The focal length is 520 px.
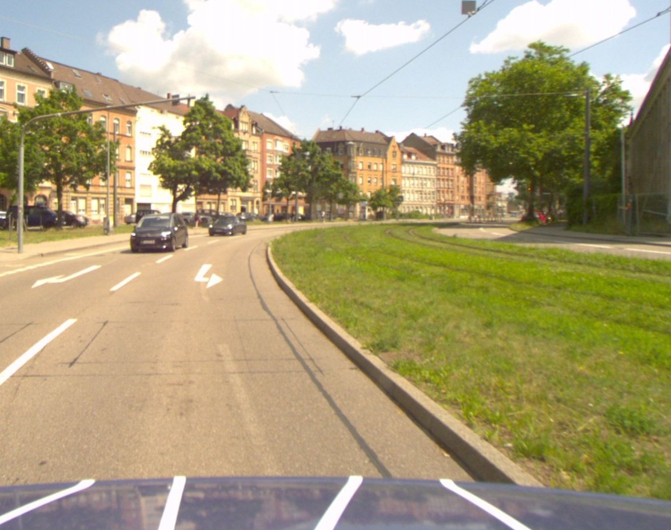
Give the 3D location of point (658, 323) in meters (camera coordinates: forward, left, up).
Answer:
(8.62, -4.00, -0.71)

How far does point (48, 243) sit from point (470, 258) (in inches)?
755

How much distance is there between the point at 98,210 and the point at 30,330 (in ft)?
186

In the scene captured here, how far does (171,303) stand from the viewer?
363 inches

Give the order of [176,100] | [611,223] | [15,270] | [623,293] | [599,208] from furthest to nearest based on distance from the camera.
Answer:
[599,208], [611,223], [176,100], [15,270], [623,293]

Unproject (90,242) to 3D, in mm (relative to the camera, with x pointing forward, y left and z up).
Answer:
(25698, 13227, 1075)

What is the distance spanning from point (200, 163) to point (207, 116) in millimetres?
7197

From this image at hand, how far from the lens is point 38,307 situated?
27.8 ft

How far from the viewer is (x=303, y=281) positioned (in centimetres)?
1109

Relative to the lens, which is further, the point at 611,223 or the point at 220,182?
the point at 220,182

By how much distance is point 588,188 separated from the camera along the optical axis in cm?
3788

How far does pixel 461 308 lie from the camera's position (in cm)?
892

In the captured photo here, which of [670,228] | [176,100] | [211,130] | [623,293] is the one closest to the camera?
[623,293]

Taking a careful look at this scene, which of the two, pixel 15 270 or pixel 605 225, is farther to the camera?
pixel 605 225

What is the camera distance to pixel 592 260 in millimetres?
17568

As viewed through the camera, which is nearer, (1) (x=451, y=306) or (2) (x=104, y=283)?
(1) (x=451, y=306)

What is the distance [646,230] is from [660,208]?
7.67m

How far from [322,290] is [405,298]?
5.08 feet

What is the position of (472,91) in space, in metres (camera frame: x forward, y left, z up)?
(55.72, -12.20, 17.16)

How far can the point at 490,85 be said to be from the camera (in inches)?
2183

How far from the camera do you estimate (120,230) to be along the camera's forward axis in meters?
36.8

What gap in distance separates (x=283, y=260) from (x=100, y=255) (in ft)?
28.2

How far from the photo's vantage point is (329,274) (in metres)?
12.8
